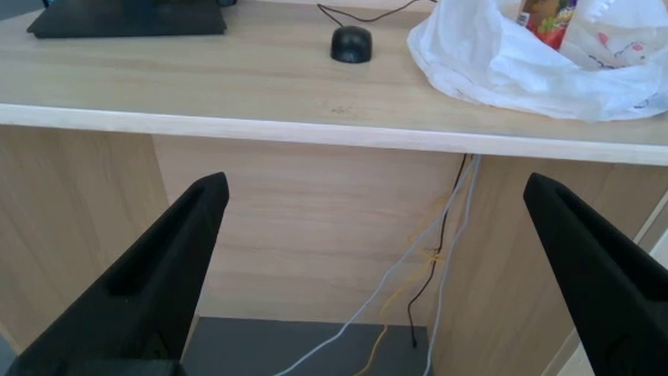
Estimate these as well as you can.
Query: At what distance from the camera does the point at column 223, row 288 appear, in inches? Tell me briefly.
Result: The point at column 223, row 288 appears at a camera distance of 46.0 inches.
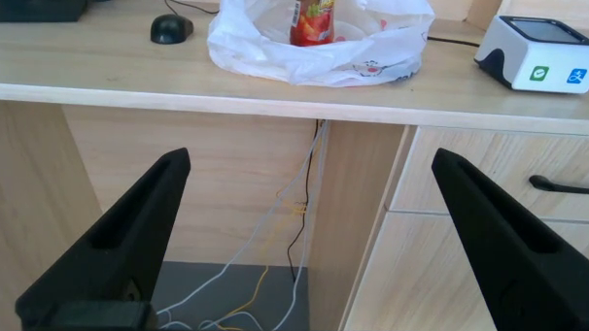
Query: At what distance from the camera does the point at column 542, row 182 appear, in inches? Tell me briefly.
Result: The point at column 542, row 182 appears at a camera distance of 15.6 inches.
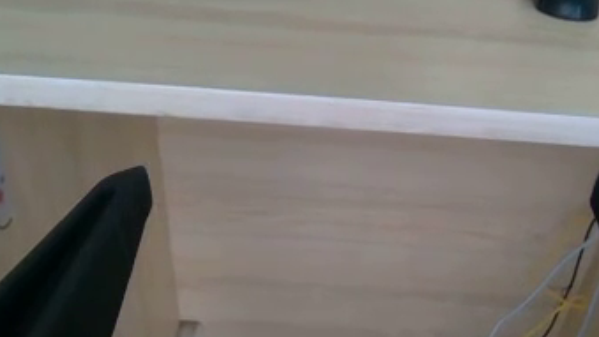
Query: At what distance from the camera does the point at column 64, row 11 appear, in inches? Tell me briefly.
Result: The point at column 64, row 11 appears at a camera distance of 16.3 inches.
